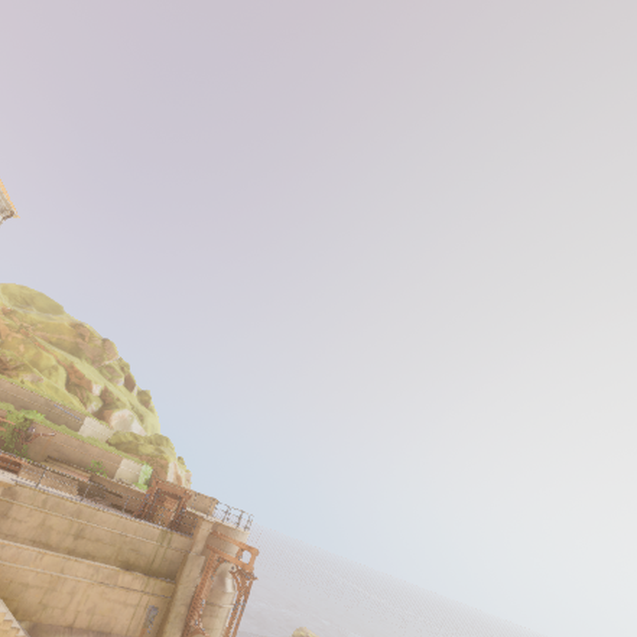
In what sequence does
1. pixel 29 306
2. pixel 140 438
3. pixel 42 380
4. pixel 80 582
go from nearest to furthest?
1. pixel 80 582
2. pixel 42 380
3. pixel 140 438
4. pixel 29 306

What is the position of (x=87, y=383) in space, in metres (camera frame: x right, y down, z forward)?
(-18.62, 5.22, 35.22)

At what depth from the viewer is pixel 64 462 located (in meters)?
25.0

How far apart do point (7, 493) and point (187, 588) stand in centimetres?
1027

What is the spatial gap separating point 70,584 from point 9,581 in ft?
8.26

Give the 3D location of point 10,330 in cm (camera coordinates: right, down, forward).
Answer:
(-2480, 96, 3466)

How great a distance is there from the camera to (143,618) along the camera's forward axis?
21.4m

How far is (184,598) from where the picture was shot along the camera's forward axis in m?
22.7

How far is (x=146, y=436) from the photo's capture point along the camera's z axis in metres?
36.0

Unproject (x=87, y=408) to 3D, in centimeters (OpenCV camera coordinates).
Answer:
(-1805, 696, 3417)

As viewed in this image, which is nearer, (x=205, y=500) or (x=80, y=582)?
(x=80, y=582)

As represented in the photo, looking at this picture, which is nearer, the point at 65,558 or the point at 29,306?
the point at 65,558

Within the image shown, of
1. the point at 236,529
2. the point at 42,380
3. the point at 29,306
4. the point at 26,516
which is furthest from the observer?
the point at 29,306

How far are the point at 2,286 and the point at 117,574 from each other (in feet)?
103

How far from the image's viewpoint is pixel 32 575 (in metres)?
17.9

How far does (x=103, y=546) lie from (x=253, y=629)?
37.9 m

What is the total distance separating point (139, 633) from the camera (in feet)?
69.5

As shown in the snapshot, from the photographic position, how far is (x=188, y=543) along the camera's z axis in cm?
2364

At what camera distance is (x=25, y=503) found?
18.0 meters

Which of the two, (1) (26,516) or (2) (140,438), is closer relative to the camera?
(1) (26,516)

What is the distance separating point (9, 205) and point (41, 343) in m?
14.6

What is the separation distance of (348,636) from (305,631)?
23.8m

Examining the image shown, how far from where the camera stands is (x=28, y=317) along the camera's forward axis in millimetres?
36762
